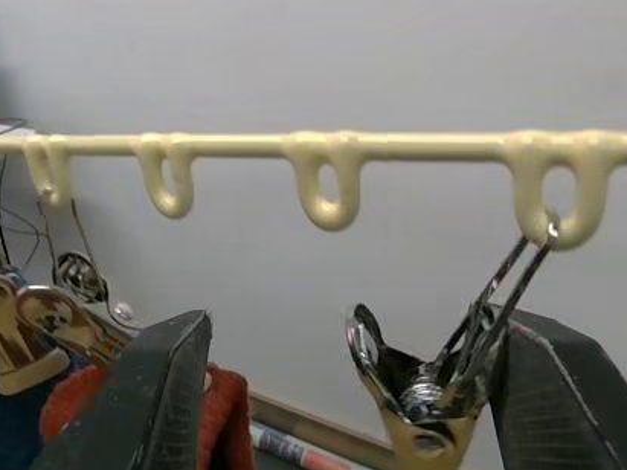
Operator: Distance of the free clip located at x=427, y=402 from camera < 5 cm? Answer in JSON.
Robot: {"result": false}
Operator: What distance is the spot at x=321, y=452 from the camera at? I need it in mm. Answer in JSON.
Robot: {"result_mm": 1157}
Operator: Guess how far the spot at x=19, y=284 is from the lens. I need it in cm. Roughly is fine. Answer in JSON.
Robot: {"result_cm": 13}
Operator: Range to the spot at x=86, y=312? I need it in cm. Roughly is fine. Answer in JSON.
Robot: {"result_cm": 13}
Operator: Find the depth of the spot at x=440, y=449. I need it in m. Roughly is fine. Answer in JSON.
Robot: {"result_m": 0.10}
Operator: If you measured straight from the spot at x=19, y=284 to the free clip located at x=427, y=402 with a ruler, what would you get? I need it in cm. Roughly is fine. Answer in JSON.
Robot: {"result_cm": 9}
